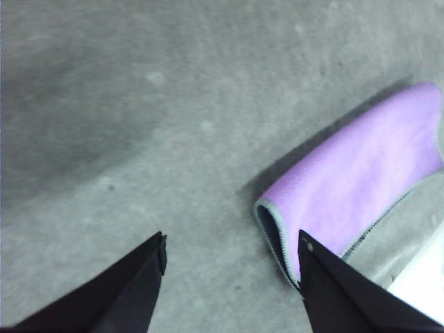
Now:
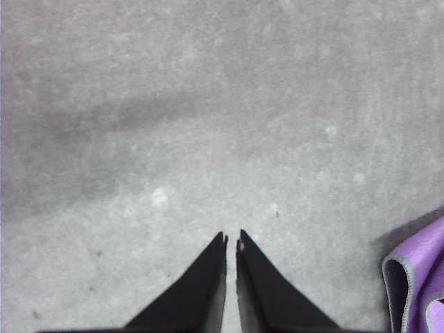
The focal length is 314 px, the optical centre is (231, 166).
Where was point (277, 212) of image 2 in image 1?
[109, 186]
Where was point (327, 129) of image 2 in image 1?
[150, 77]
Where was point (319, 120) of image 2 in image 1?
[137, 67]
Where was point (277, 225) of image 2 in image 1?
[114, 200]
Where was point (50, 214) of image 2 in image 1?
out of view
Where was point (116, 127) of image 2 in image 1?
out of view
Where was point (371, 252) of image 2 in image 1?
[240, 202]
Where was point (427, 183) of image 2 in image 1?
[287, 117]
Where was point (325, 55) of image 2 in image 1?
out of view
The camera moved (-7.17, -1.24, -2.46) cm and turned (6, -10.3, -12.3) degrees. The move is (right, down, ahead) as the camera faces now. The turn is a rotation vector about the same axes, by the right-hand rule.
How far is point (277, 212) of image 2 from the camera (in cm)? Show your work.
Same point in image 1: (109, 186)
Lens distortion: small
With the camera's turn undone = (109, 186) rotated by (-6, 10.3, 12.3) degrees = (165, 198)
Shift in x = 165 - 277 = -112 px
Pixels from centre = 165 - 231 = -66 px
Depth = (focal length · move right - pixels from centre · move ahead) / shift = (314 · (-7.17) - (-66) · (-2.46)) / (-112) = (-2251.38 - 162.36) / (-112) = -2413.74 / (-112) = 21.6 cm
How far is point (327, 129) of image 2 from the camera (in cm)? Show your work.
Same point in image 1: (150, 77)
Lens distortion: small
With the camera's turn undone = (150, 77) rotated by (-6, 10.3, 12.3) degrees = (225, 105)
Shift in x = 225 - 327 = -102 px
Pixels from centre = 225 - 231 = -6 px
Depth = (focal length · move right - pixels from centre · move ahead) / shift = (314 · (-7.17) - (-6) · (-2.46)) / (-102) = (-2251.38 - 14.76) / (-102) = -2266.14 / (-102) = 22.2 cm
